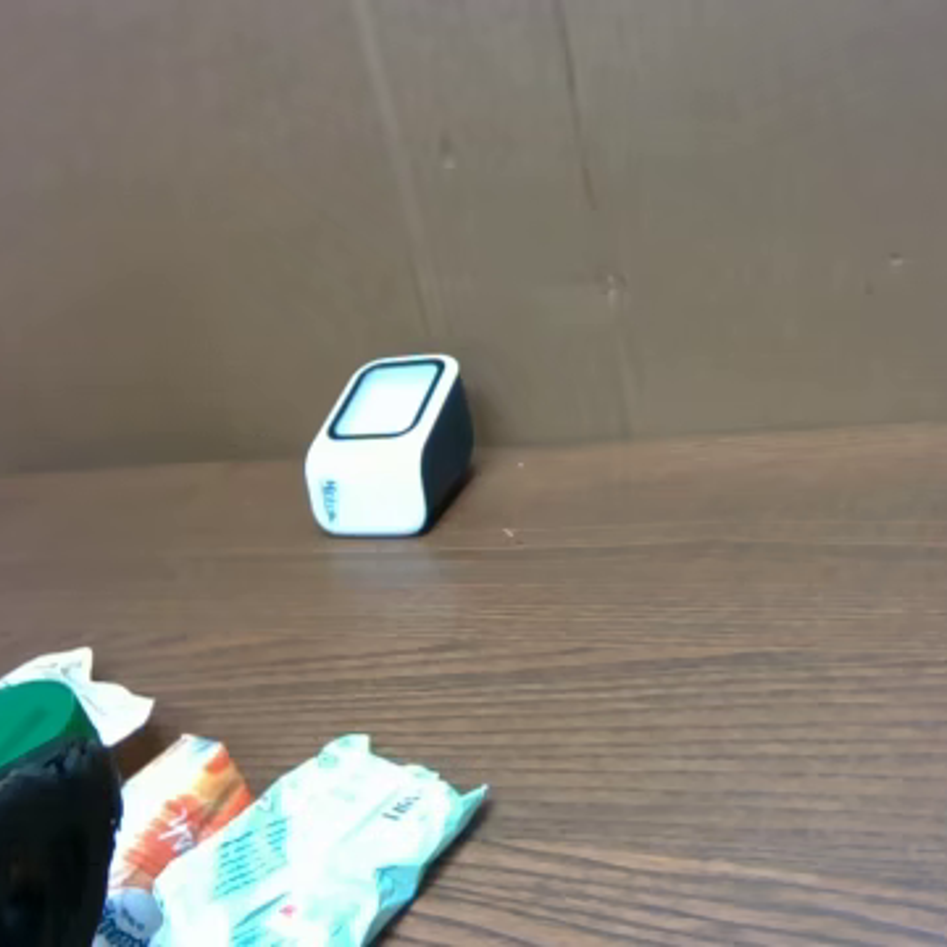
[request] To get rid of the green-lidded jar with a single half-width crop, which side should I cut away, left or right?
[reply] Left
[request] If a tape measure were stretched from the packet near <306, 872> to the green-lidded jar, which way would it unroll in the image, left or right?
[reply] Left
[request] Facing the lens head-on, would the packet near <306, 872> be off to your left or right?
[reply] Right
